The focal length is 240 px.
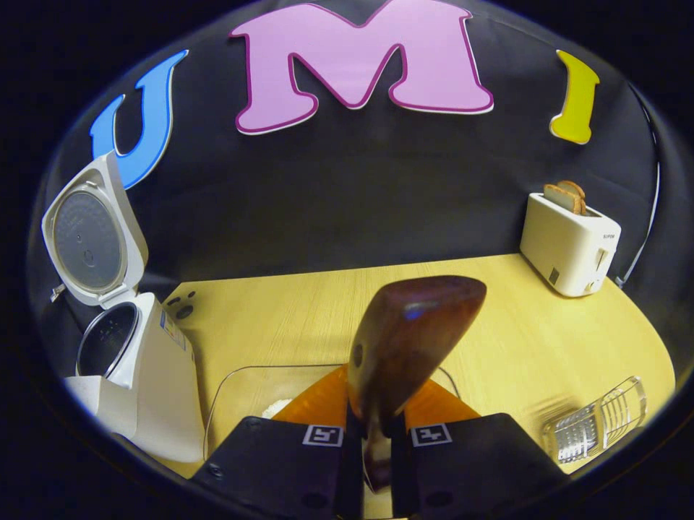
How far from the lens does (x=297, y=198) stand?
0.363 meters

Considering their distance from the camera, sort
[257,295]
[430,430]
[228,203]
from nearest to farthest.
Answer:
[430,430]
[228,203]
[257,295]

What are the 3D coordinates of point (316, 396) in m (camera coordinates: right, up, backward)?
(-0.016, -0.075, -0.094)

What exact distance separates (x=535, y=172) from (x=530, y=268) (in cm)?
23.5

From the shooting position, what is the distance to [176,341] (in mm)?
246

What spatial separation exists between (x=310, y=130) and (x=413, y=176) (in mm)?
178

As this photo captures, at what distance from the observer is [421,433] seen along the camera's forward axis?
0.185 ft

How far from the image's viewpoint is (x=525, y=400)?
16.5 centimetres

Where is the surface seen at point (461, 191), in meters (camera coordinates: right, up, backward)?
(0.198, 0.138, -0.358)

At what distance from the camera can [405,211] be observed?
0.392m

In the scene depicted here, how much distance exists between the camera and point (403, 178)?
340mm

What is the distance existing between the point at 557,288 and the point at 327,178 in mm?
462

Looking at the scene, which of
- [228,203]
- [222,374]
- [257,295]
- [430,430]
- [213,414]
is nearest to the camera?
[430,430]

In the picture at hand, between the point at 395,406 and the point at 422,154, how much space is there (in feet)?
1.161

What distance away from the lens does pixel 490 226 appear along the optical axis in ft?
1.347

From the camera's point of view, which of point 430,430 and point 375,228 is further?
point 375,228

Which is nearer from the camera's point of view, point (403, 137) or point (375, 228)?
point (403, 137)

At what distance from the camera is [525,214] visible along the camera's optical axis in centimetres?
39.3

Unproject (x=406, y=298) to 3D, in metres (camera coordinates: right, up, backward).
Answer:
(0.015, -0.011, -0.055)

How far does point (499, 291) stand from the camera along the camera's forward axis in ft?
1.168

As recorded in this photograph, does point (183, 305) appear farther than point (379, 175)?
Yes

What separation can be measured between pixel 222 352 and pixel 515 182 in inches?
25.21

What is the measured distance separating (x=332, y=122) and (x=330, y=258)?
29.8cm
